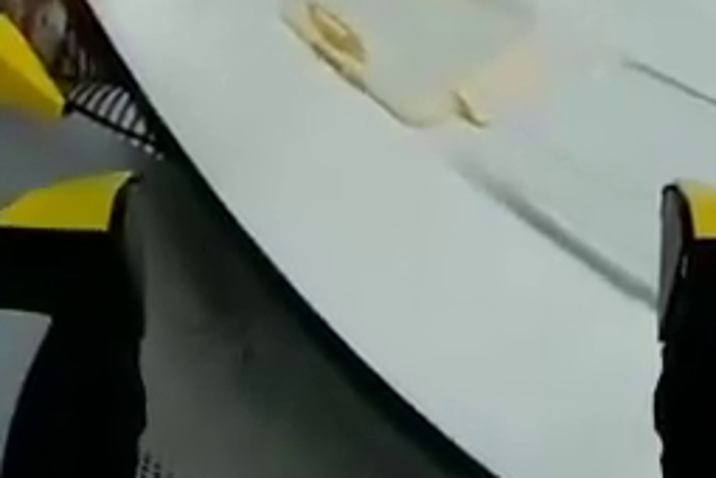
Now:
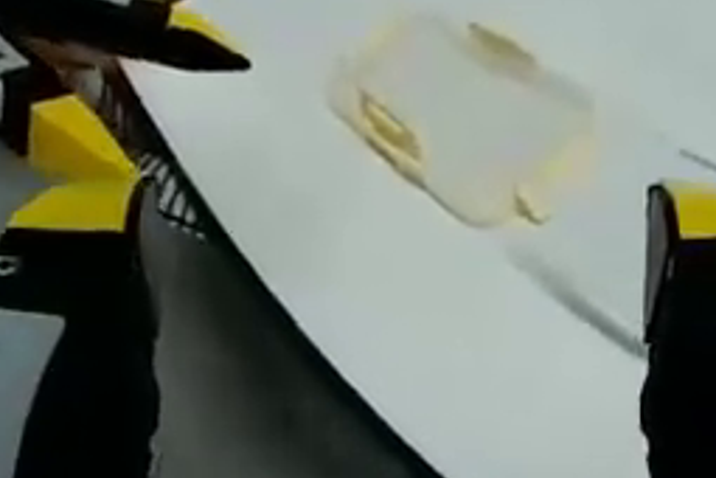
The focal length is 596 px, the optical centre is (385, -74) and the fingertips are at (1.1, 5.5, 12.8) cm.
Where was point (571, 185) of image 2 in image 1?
[518, 93]
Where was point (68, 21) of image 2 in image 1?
out of view
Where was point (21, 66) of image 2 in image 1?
out of view
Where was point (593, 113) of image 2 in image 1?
[540, 25]
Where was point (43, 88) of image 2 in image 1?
out of view
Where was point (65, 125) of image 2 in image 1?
out of view
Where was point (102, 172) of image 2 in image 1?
[27, 92]
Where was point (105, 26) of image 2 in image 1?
out of view
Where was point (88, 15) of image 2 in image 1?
out of view
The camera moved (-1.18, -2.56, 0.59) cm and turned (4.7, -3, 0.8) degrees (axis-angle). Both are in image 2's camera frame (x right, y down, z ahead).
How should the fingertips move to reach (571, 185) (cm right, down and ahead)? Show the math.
In image 1: (518, 93)
Lens distortion: too large to triangulate
Depth ≈ 29.4 cm
Right of the camera ≈ 10.2 cm
Down from the camera ≈ 14.2 cm
Offset = (right, down, depth) − fingertips = (10.2, 14.2, 29.4) − (1.1, 5.5, 12.8) = (9.1, 8.7, 16.6) cm
Between the fingers? no
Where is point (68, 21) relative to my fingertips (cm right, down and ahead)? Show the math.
In image 1: out of view, so can't triangulate
Depth ≈ 26.3 cm
Right of the camera ≈ -15.7 cm
Down from the camera ≈ 4.7 cm
Offset = (right, down, depth) − fingertips = (-15.7, 4.7, 26.3) − (1.1, 5.5, 12.8) = (-16.8, -0.8, 13.5) cm
Between the fingers? no
